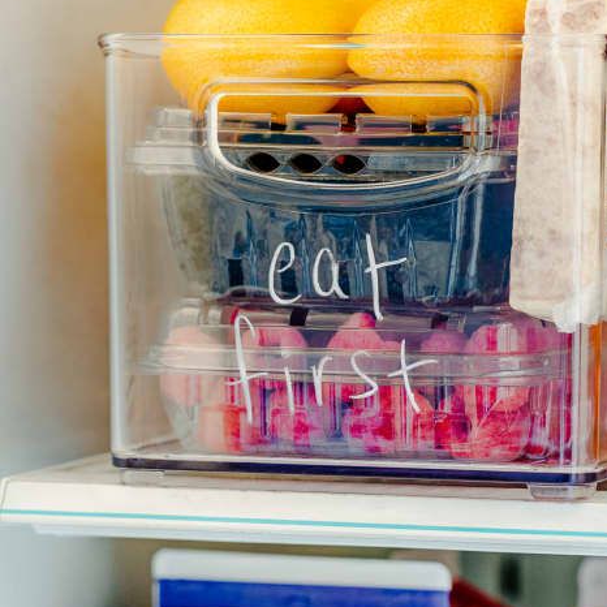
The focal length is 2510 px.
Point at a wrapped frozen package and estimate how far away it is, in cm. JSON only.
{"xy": [601, 154], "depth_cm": 81.1}
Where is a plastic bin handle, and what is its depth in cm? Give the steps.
Position in the image: (348, 140)
Opposite edges: (205, 127), (496, 150)
Span in the image = √((496 - 205)² + (150 - 127)²) = 292 px
Actual span ≈ 9.6 cm
Distance from the camera = focal length × actual span / span in the image = 2510 × 9.6 / 292 = 82.5 cm
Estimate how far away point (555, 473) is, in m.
0.810
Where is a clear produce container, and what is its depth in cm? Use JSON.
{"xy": [435, 258], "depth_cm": 82.5}
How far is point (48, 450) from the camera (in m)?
0.896
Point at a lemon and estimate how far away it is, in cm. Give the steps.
Position in the image: (258, 57)
Opposite edges: (162, 57), (370, 5)
Span in the image = √((370 - 162)² + (57 - 5)²) = 214 px
Actual span ≈ 7.2 cm
Distance from the camera = focal length × actual span / span in the image = 2510 × 7.2 / 214 = 84.4 cm
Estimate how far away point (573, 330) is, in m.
0.810
